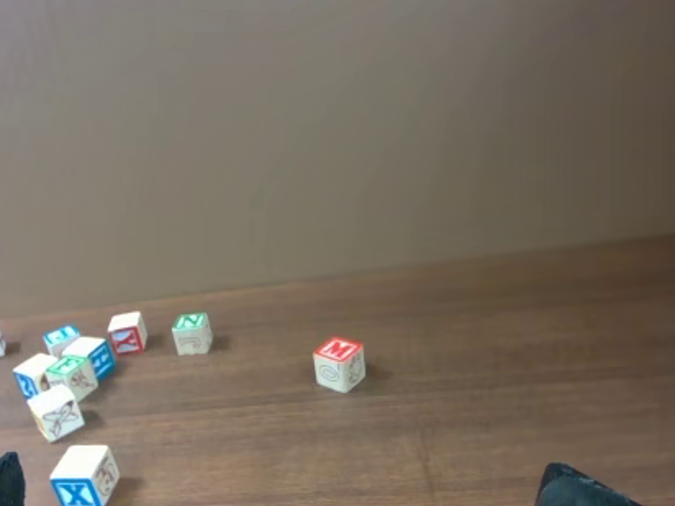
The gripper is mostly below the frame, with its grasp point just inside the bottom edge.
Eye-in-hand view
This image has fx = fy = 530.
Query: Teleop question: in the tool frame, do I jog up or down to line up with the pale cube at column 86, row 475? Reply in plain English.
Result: In the gripper frame, the vertical direction toward the pale cube at column 86, row 475 is down.
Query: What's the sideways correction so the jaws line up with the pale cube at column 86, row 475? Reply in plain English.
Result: Centering the tool tip on the pale cube at column 86, row 475 calls for a sideways translation of 12.5 cm left.
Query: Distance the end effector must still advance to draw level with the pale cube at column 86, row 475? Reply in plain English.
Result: The forward offset of the pale cube at column 86, row 475 from the gripper's fingertips along the gripper's axis is 18.6 cm.
